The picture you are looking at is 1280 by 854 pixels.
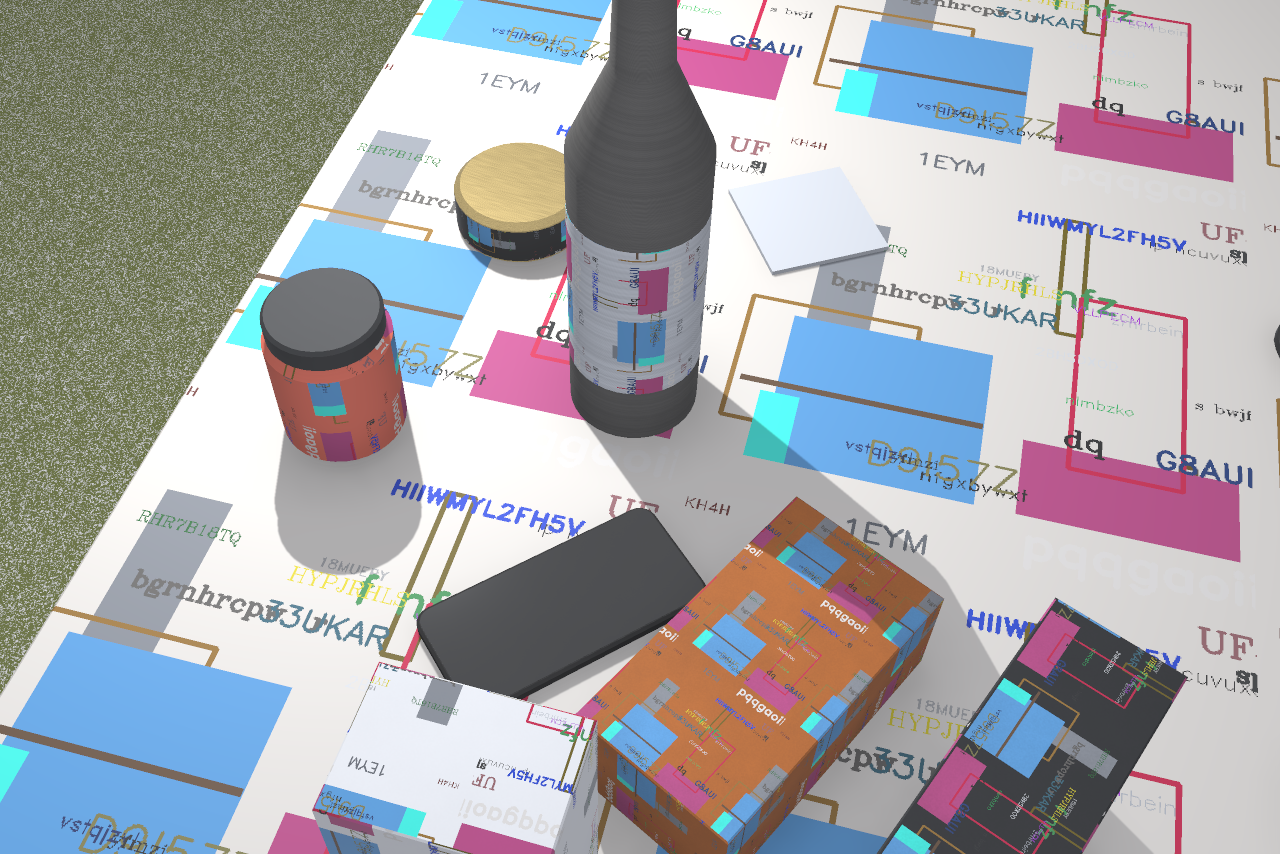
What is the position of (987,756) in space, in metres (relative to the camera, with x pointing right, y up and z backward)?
(0.131, -0.124, -0.518)

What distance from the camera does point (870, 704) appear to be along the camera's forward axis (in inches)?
26.44

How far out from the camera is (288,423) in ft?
2.537

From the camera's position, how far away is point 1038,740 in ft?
1.714

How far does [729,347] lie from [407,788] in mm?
420

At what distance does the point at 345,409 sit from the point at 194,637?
143 mm

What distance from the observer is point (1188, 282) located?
89.6 centimetres

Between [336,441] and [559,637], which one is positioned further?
[336,441]

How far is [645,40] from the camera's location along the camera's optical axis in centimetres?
61.7

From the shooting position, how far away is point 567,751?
0.510 metres

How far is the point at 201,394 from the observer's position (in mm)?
820

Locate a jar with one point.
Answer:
(333, 364)

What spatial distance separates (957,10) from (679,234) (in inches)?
20.00

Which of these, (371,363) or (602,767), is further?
(371,363)

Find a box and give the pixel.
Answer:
[758,685]

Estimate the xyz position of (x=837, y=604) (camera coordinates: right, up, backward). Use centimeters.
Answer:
(9.5, -8.6, -66.5)

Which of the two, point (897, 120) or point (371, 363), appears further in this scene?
point (897, 120)

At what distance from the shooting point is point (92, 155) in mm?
2095

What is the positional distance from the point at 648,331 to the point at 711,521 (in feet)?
0.378
